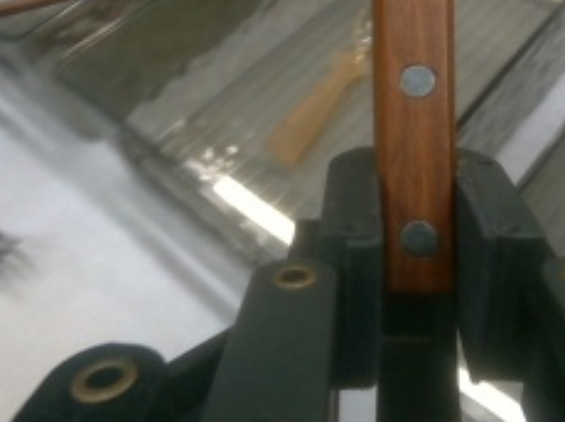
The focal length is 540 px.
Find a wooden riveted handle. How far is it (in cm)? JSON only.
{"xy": [423, 42], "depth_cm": 9.0}
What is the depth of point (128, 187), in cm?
27.7
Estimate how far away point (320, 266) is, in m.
0.071
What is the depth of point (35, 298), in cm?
24.4
